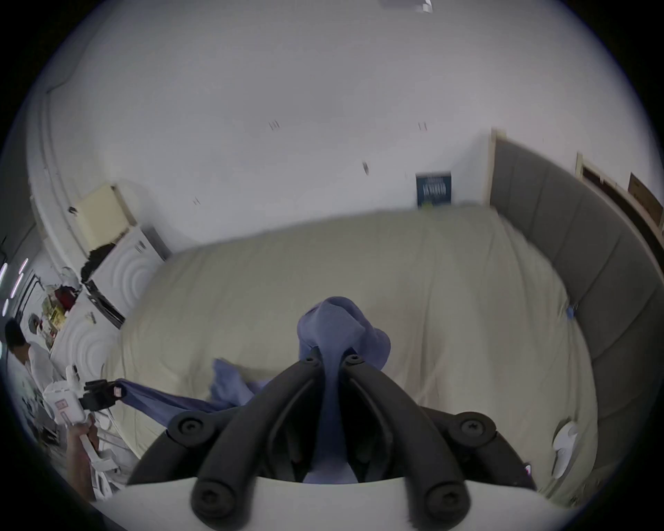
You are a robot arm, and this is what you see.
Q: I need to know which of the spot at 430,264 and the spot at 383,138 is farther from the camera.
A: The spot at 383,138
Q: Is distance camera to the spot at 448,223 smaller than 1 metre?
A: Yes
Q: Which has the larger depth value, the spot at 302,175 or the spot at 446,365?
A: The spot at 302,175
Q: the spot at 477,299 or the spot at 294,391 nearer to camera
A: The spot at 294,391
Q: Roughly how far is the spot at 446,365 from the spot at 294,391 in the actual scene? In metres, please.
A: 0.393 metres
